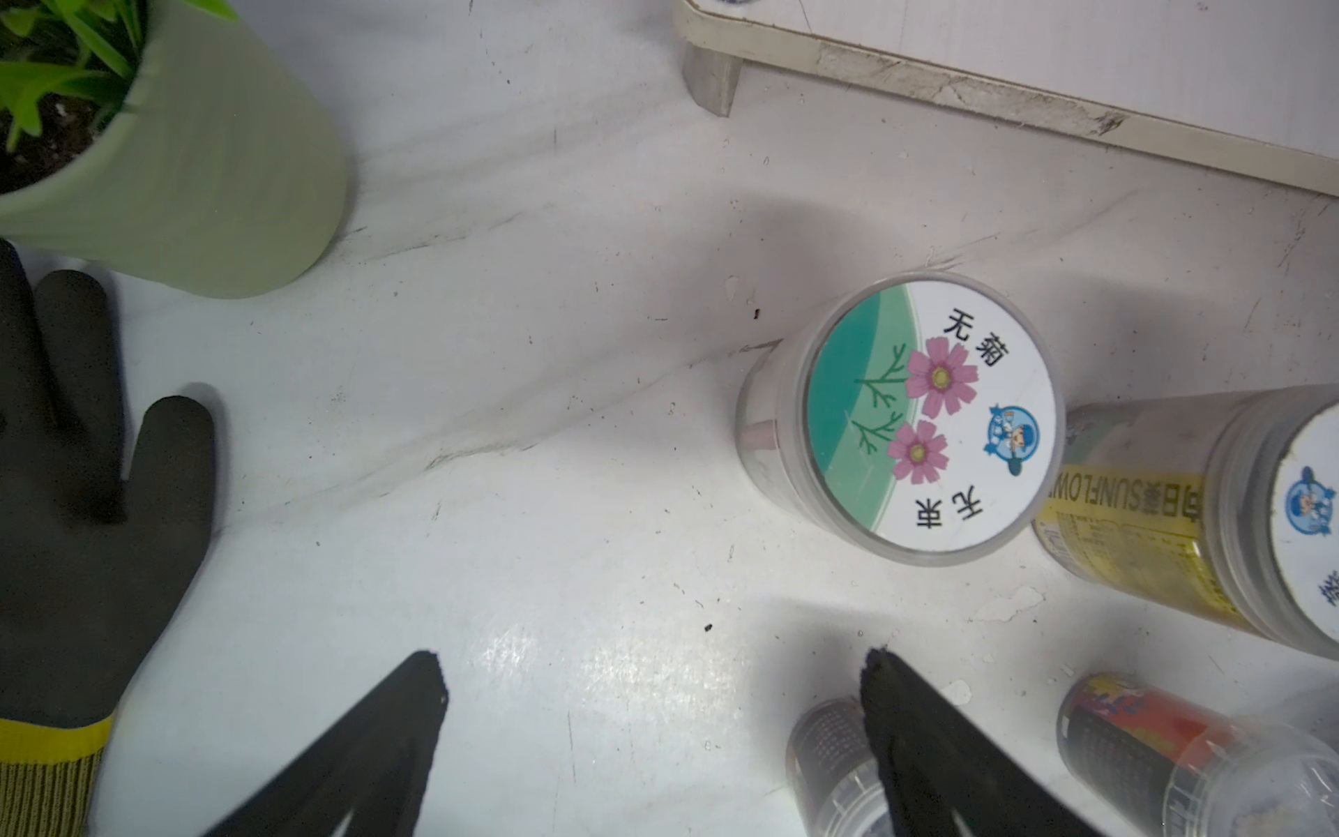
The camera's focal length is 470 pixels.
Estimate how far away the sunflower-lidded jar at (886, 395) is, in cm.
13.1
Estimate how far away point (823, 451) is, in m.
0.14
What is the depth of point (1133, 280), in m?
0.24
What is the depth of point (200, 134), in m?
0.14
